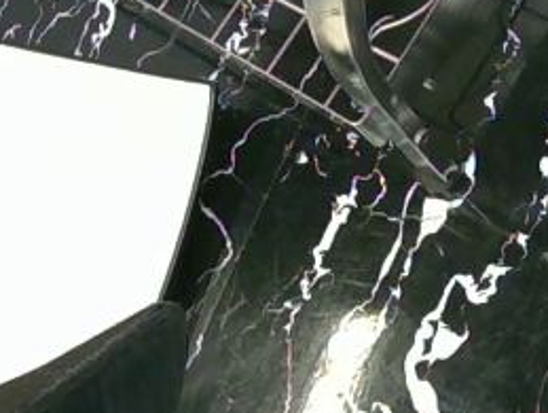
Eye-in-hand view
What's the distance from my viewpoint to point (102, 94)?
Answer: 47.1 cm.
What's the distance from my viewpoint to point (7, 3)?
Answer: 56.5 cm.
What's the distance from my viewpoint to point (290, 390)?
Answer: 41.0 cm.
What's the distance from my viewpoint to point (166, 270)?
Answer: 43.6 cm.
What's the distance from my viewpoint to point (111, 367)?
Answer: 12.0 cm.
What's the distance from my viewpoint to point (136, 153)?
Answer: 45.3 cm.
